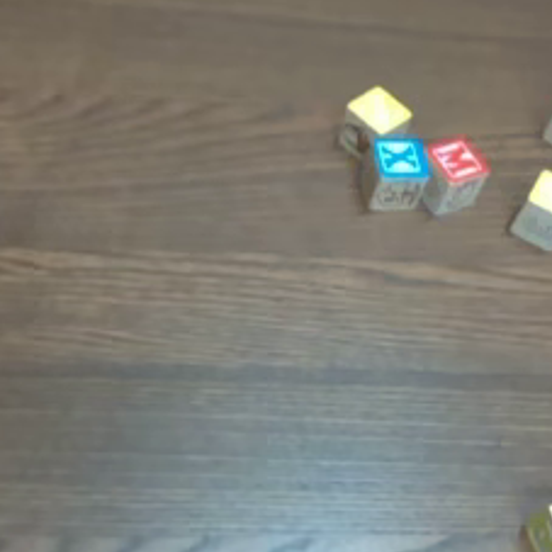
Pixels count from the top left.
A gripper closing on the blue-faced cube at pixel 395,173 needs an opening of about 4.0 cm.
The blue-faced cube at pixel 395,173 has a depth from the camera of 45.4 cm.
